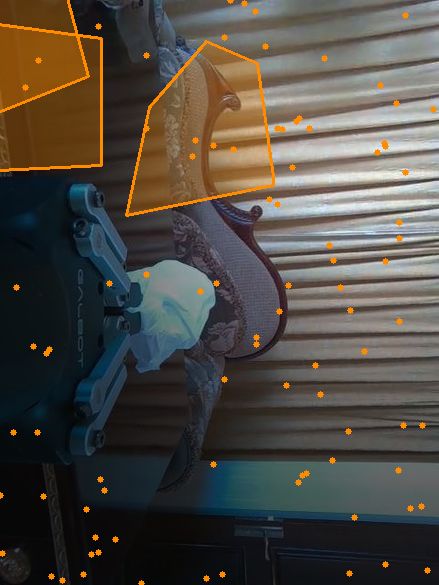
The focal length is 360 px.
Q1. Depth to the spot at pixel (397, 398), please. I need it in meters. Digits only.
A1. 2.49

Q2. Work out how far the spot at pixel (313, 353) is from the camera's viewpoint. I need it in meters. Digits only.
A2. 2.52

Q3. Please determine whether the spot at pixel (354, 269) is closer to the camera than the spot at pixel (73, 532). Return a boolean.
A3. false

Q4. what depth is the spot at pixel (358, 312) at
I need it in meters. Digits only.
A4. 2.45

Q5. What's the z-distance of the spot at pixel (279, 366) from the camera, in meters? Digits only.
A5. 2.58

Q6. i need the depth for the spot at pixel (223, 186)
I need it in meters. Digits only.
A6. 2.41

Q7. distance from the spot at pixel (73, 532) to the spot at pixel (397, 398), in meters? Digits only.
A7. 2.59

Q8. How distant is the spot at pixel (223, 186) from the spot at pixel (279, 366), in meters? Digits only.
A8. 1.32

